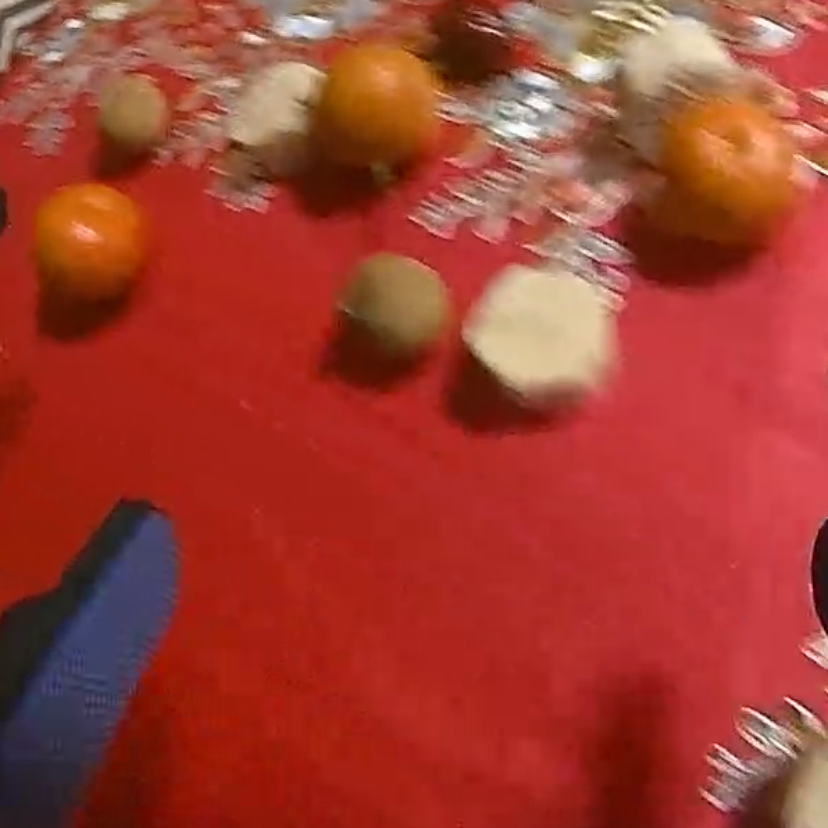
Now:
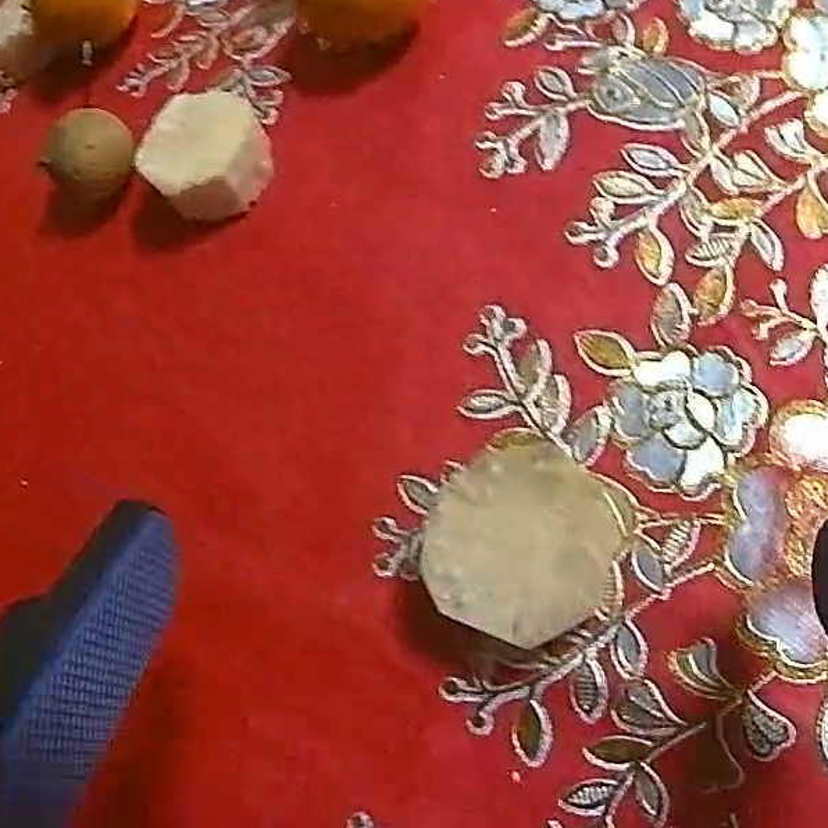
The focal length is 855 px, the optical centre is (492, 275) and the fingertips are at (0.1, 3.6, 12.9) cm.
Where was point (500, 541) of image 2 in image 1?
out of view
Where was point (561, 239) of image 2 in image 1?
out of view
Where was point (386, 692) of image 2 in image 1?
out of view
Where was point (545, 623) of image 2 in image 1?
out of view
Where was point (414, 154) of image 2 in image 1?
[776, 381]
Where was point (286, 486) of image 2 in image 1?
[623, 713]
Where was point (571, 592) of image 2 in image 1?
out of view
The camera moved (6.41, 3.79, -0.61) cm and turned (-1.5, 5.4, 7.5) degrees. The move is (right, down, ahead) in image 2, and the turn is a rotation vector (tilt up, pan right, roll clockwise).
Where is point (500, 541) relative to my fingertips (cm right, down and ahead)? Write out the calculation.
In image 1: out of view, so can't triangulate
Estimated depth ≈ 13.3 cm
Right of the camera ≈ 0.1 cm
Down from the camera ≈ 4.3 cm
Offset = (right, down, depth) − fingertips = (0.1, 4.3, 13.3) − (0.1, 3.6, 12.9) = (0.0, 0.7, 0.4) cm
Would closing now pinch that exact spot? yes
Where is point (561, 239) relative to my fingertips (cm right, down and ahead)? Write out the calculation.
In image 1: out of view, so can't triangulate
Estimated depth ≈ 17.4 cm
Right of the camera = (x − centre x) × depth / focal length = (561 − 492) × 17.4 / 855 = 1.4 cm
Down from the camera = (y − centre y) × depth / focal length = (239 − 275) × 17.4 / 855 = -0.7 cm
Offset = (right, down, depth) − fingertips = (1.4, -0.7, 17.4) − (0.1, 3.6, 12.9) = (1.3, -4.3, 4.5) cm
Would closing now pinch that exact spot? no
